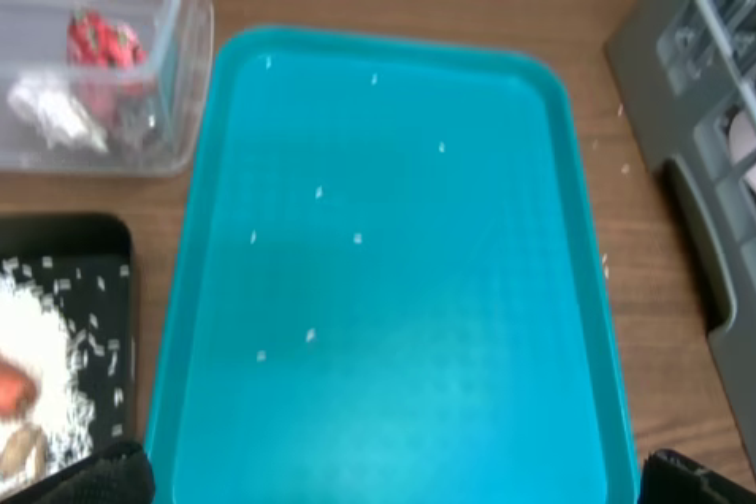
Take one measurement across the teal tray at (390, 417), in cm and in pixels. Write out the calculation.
True size: about 30.1 cm
Opposite edges: (171, 298), (606, 298)
Size in the image = 606 - 171 = 435 px
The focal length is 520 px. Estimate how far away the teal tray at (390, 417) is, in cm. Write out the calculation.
Depth = focal length * true size / size in the image = 520 * 30.1 / 435 = 36.0 cm
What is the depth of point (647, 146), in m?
0.456
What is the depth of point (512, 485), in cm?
32.6
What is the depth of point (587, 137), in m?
0.462
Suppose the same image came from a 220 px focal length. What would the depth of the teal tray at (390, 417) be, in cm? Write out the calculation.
Depth = focal length * true size / size in the image = 220 * 30.1 / 435 = 15.2 cm
